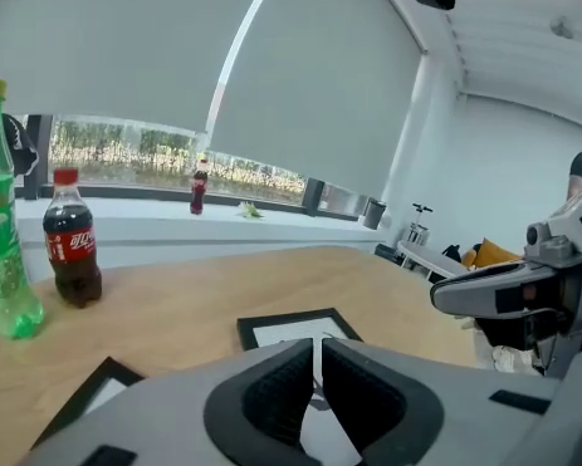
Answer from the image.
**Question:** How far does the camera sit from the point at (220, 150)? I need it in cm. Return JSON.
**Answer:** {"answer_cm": 93.3}

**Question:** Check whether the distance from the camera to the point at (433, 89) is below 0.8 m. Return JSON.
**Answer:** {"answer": false}

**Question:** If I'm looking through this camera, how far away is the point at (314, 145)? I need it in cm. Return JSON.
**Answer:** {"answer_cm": 124.4}

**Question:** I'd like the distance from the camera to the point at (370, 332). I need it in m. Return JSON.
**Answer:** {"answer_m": 0.258}

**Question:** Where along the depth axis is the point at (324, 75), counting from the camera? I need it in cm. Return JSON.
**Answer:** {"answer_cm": 106.0}

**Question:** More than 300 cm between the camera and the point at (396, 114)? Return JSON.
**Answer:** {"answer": false}

